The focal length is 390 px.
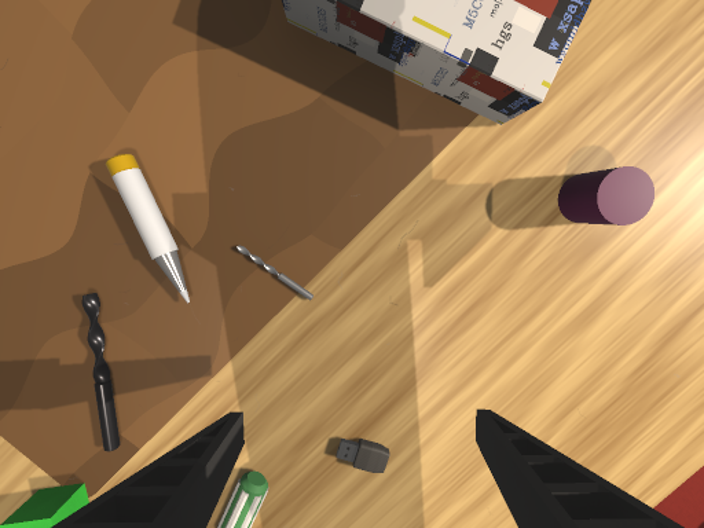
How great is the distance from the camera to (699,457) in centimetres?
26.9

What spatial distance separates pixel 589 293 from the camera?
0.826 feet

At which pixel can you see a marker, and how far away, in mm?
(147, 217), 223 mm

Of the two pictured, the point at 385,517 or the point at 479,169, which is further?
the point at 385,517

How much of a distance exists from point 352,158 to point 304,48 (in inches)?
2.70

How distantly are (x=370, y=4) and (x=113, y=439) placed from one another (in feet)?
0.950

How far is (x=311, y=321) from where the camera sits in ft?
0.820

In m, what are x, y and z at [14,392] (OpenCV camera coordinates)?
(-0.217, 0.083, 0.251)

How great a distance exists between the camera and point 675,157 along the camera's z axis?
0.241 meters

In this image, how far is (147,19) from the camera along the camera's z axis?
8.79 inches

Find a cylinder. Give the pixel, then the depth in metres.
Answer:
(607,197), 0.206 metres

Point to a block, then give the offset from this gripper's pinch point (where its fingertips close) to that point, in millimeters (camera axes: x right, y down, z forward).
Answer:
(48, 506), offset (-190, 88, 93)

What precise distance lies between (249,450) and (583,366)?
9.04 inches

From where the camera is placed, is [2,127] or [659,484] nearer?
[2,127]

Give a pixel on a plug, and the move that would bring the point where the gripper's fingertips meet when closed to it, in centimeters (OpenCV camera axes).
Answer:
(365, 454), offset (0.6, 6.2, 10.6)

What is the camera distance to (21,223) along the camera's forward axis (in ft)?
0.777

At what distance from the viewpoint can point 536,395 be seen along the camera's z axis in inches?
10.25

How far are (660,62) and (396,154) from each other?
16.7cm

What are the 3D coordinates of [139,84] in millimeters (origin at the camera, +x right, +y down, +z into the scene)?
(-124, -105, 228)

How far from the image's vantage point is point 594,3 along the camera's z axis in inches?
9.00

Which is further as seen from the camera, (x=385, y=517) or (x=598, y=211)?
(x=385, y=517)
